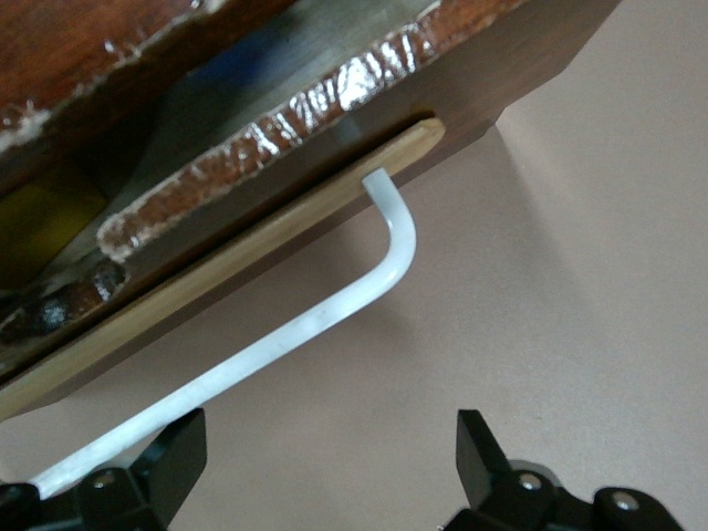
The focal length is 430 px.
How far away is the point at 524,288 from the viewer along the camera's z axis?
0.267 m

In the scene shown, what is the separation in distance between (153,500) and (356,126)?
0.113 meters

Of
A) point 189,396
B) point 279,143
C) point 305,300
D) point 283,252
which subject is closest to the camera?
point 279,143

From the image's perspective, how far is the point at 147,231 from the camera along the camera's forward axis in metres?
0.097

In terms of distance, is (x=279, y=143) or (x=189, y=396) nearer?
(x=279, y=143)

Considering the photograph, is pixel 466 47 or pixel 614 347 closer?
pixel 466 47

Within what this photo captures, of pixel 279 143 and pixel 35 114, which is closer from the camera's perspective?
pixel 35 114

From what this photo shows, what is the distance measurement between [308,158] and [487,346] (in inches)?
7.97

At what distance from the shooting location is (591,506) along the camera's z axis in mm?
101

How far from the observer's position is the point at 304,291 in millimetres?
279

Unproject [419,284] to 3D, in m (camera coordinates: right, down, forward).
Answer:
(0.040, 0.009, 0.273)

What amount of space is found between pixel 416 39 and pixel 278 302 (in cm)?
21.4

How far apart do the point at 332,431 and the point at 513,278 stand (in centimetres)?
15.1

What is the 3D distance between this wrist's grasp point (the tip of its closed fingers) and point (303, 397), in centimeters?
11.7

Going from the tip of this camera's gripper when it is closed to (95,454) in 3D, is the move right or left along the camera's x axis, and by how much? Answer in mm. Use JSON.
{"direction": "left", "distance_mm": 69}

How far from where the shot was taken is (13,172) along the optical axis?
0.245ft

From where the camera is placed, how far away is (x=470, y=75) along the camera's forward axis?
0.112 metres

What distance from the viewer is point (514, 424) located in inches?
10.41

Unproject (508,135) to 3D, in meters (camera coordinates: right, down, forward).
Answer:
(0.096, -0.086, 0.271)

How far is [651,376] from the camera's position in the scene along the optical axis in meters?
0.258

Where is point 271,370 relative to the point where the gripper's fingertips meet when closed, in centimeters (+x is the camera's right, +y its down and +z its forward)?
(-4.6, 0.3, 11.6)

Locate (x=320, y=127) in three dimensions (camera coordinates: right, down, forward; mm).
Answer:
(-8, -31, 93)

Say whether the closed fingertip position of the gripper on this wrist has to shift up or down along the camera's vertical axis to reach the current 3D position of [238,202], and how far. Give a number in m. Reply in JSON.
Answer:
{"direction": "up", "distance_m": 0.079}

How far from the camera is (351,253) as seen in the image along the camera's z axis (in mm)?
277

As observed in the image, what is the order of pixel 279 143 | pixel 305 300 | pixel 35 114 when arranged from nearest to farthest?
1. pixel 35 114
2. pixel 279 143
3. pixel 305 300

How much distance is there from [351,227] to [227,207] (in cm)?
17.7

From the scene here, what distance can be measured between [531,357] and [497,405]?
0.120 ft
